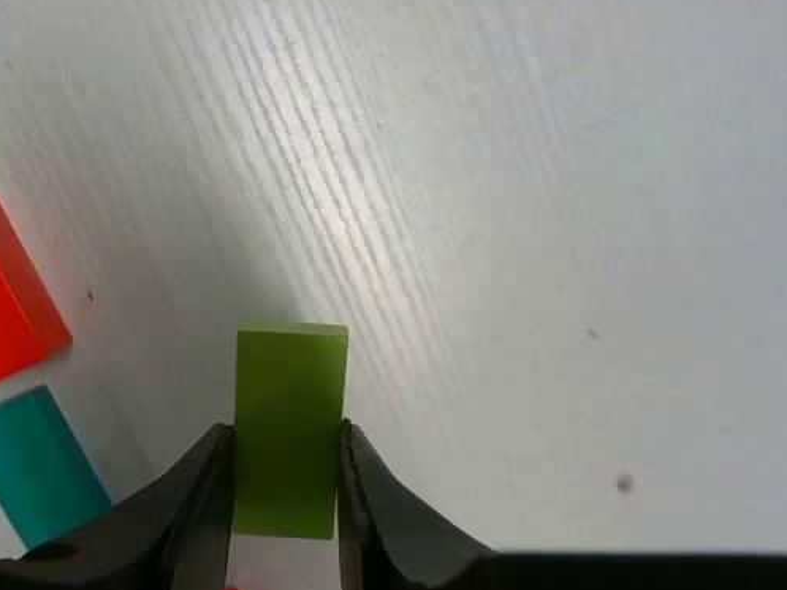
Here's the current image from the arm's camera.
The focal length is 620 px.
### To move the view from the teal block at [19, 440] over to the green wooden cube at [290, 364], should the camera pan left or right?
Right.

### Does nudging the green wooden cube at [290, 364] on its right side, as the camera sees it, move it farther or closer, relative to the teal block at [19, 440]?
Closer.

